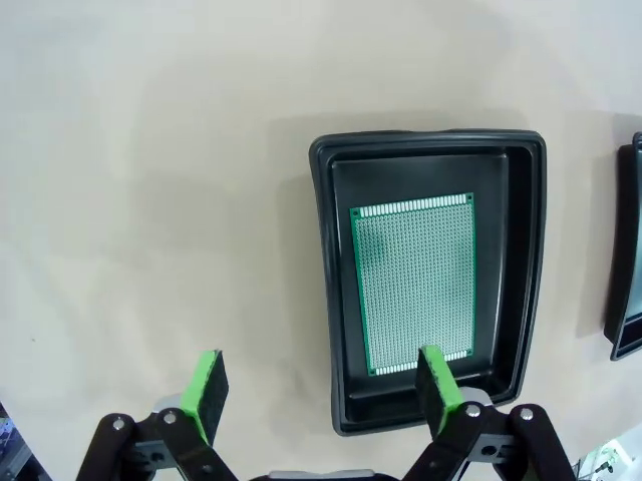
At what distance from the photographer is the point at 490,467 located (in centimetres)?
29.1

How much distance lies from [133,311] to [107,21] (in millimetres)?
198

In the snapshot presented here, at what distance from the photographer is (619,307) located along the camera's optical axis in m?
0.222

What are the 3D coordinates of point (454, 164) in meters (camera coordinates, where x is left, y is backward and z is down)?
(-0.083, -0.210, -0.050)

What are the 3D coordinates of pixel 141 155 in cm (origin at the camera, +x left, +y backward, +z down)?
(11.0, -19.8, -5.5)

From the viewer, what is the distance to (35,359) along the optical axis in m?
0.233

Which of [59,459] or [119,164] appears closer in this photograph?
[119,164]

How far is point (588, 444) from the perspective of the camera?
0.993ft

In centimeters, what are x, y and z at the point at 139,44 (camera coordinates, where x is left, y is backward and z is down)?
(11.2, -17.9, -12.4)

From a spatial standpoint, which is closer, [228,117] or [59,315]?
[228,117]

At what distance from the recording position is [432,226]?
21.9cm

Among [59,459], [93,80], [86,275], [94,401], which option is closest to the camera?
[93,80]

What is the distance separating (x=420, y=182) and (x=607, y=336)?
0.748ft

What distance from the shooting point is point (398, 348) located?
24.1 centimetres

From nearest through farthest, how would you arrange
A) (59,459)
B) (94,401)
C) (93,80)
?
(93,80)
(94,401)
(59,459)

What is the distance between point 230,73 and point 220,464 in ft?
0.634

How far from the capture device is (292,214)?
21.4cm

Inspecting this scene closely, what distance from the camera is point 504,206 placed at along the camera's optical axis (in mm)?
217

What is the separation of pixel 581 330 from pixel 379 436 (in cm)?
19.7

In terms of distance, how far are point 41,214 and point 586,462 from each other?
89.4 centimetres

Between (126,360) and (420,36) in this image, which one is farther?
(126,360)

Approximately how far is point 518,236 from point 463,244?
37 millimetres

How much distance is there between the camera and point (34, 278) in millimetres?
214
